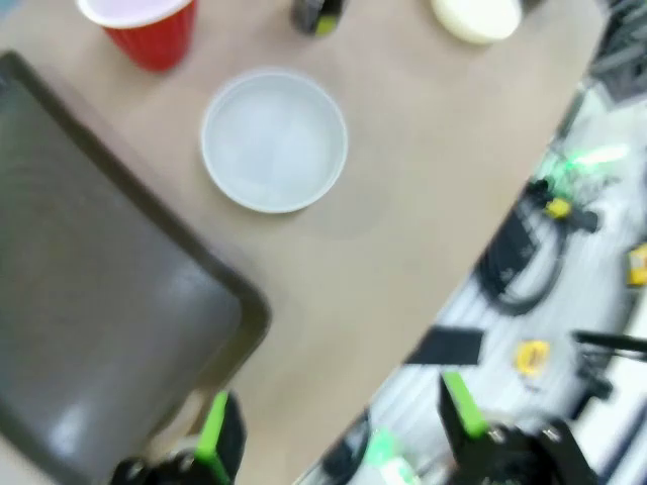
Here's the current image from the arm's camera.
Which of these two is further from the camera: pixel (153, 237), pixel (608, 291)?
pixel (608, 291)
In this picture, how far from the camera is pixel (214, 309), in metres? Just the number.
0.287
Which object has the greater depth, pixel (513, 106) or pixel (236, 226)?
pixel (513, 106)
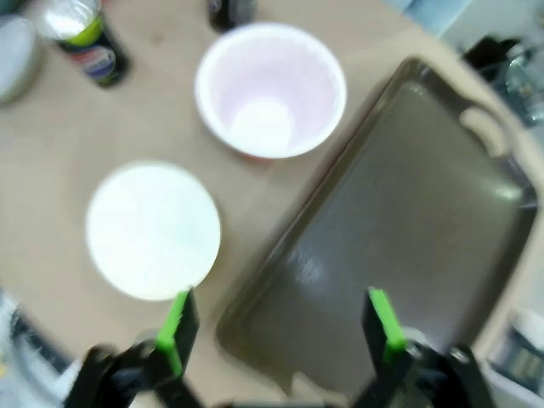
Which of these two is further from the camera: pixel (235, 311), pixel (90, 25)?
pixel (235, 311)
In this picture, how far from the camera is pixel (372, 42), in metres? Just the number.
0.314
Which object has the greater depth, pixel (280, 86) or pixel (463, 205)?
pixel (463, 205)
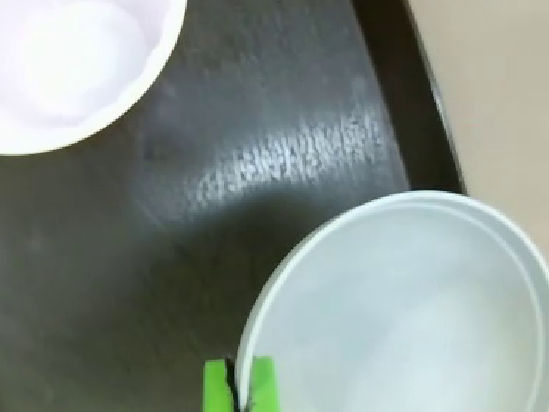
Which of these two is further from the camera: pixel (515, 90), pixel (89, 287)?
pixel (515, 90)
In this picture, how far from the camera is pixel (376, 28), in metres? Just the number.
0.256
